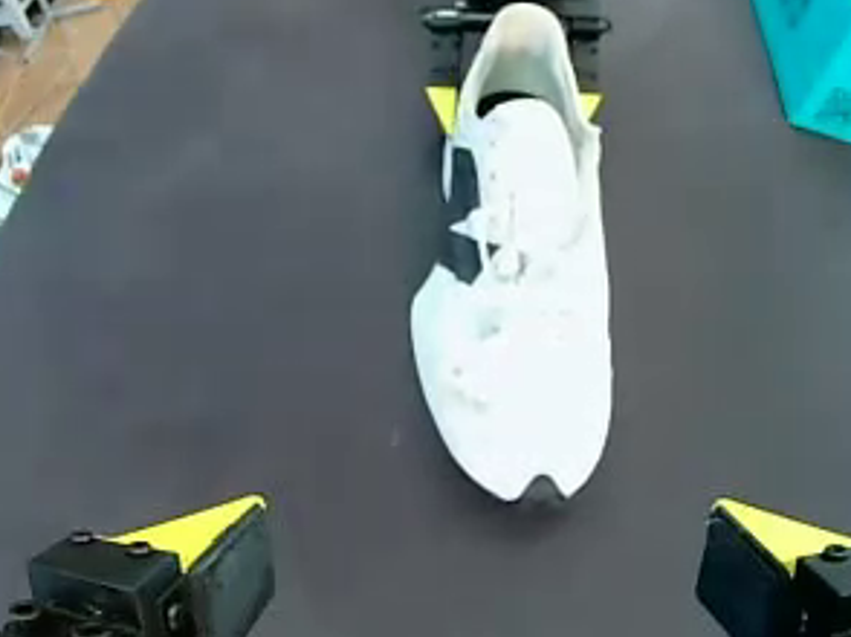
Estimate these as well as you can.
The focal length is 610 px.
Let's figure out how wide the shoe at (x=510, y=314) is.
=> 0.091 meters.
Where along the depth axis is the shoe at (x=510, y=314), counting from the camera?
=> 0.303 meters.
